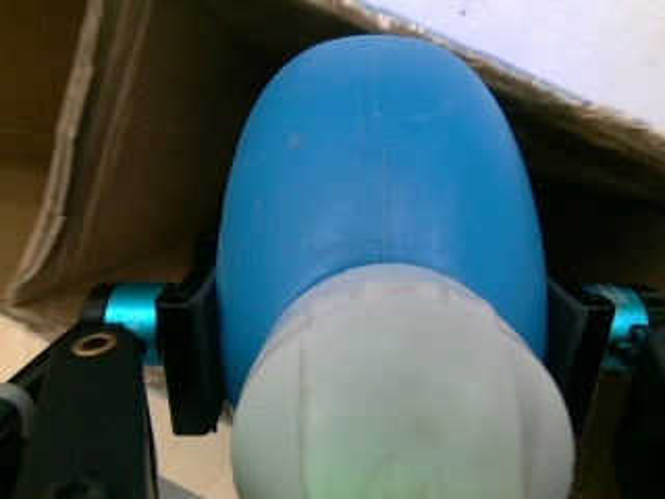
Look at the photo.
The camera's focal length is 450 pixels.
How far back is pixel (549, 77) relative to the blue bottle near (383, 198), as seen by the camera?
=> 0.162m.
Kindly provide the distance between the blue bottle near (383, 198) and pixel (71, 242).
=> 0.095m.
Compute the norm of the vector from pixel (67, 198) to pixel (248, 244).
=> 0.064m.
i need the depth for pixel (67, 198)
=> 0.114m.
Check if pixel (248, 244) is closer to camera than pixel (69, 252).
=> Yes.
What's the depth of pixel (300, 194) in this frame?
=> 0.077m.
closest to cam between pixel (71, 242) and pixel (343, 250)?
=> Pixel (343, 250).
